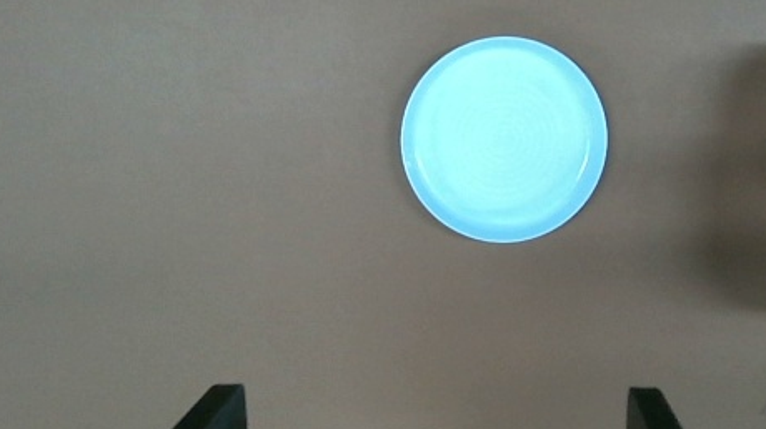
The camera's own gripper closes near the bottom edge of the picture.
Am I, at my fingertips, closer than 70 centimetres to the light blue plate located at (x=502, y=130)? yep
